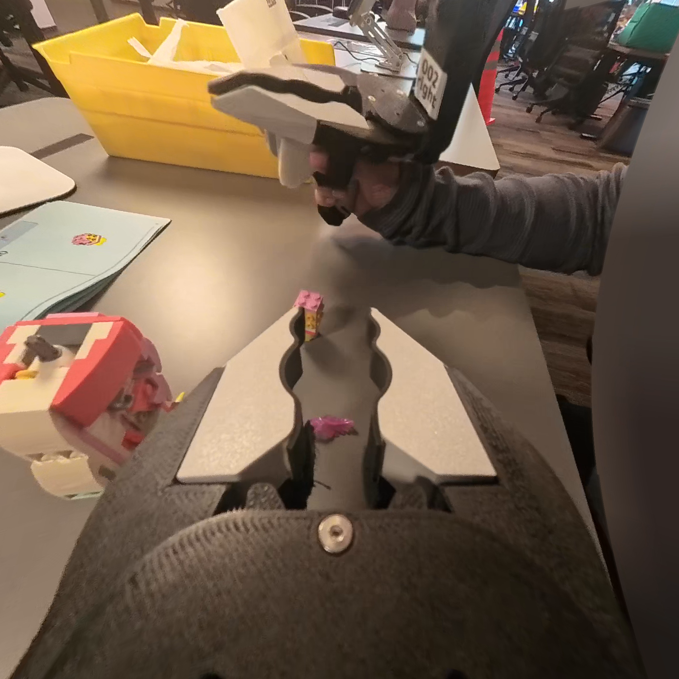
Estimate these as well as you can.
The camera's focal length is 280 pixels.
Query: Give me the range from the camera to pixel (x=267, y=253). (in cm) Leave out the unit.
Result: 28
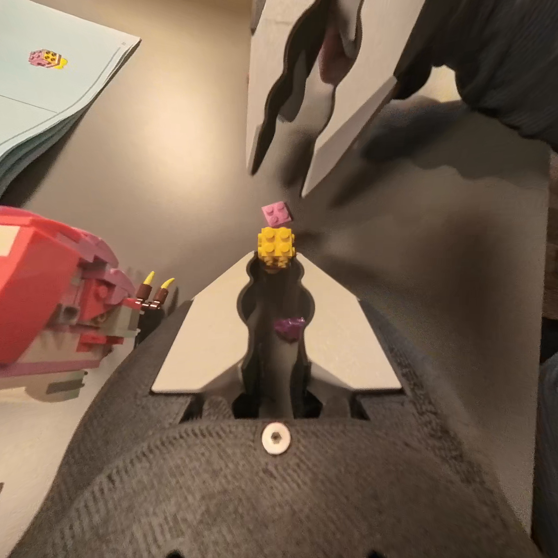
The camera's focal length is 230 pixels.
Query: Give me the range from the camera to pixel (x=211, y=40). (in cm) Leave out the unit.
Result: 21
